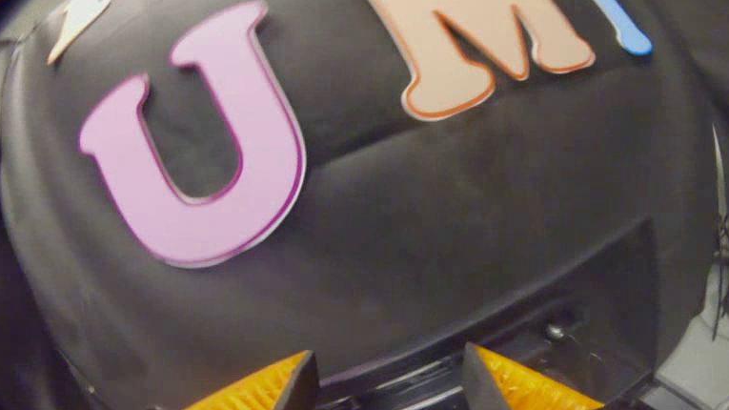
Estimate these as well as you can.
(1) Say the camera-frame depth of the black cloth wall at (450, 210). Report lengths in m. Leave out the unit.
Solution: 0.328
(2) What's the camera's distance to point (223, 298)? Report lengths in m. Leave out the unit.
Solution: 0.324
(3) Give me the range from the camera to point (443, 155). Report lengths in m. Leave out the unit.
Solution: 0.318
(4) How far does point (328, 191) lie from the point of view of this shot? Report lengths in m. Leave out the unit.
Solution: 0.314
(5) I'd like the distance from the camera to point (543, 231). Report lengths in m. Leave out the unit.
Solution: 0.344
